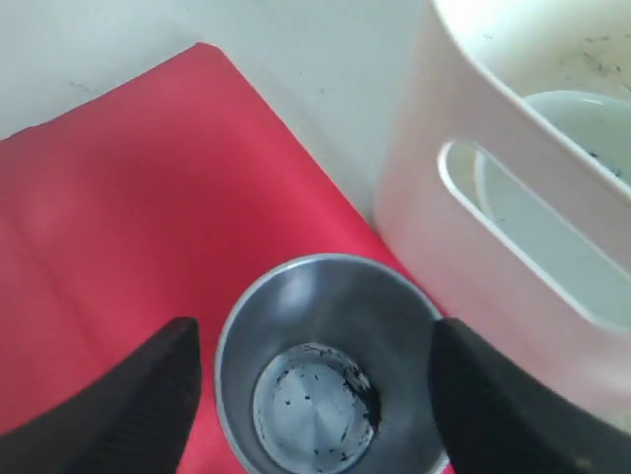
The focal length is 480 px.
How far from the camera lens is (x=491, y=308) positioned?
0.661 feet

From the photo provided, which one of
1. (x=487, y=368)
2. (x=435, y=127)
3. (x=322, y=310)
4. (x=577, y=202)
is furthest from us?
(x=322, y=310)

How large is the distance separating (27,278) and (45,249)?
16 mm

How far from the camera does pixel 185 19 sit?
0.337m

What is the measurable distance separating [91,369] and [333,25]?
26.8 centimetres

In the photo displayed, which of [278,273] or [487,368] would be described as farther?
[278,273]

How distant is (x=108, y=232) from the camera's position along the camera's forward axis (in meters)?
0.241

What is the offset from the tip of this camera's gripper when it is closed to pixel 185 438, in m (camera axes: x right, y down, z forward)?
(-0.030, 0.016, -0.010)

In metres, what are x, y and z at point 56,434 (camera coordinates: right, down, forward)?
(-0.036, 0.030, 0.069)

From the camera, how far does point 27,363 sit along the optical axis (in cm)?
21.1

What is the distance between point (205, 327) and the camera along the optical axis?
225 millimetres

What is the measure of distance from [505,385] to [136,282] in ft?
0.613

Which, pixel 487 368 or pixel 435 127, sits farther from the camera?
pixel 435 127

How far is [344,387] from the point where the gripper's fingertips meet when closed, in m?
0.110

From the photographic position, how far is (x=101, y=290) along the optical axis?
22.8cm

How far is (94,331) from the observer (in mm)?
220

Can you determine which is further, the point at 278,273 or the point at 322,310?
the point at 322,310

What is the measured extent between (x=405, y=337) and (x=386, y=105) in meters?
0.181

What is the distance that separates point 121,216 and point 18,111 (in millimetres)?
106

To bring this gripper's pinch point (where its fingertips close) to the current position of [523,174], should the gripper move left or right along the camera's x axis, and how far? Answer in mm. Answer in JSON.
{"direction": "right", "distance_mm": 60}

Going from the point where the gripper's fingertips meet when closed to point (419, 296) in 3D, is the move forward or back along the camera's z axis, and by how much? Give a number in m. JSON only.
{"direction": "forward", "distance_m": 0.047}

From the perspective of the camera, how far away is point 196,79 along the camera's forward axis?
0.290 metres

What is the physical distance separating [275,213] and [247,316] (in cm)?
9.4

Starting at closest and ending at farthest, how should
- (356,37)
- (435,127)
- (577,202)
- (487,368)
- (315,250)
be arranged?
(487,368) < (577,202) < (435,127) < (315,250) < (356,37)

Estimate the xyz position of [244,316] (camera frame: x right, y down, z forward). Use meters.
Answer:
(-0.023, 0.033, 0.165)

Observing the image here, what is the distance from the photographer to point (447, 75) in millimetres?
146

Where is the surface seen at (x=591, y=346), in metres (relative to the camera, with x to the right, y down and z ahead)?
(0.094, 0.043, 0.166)
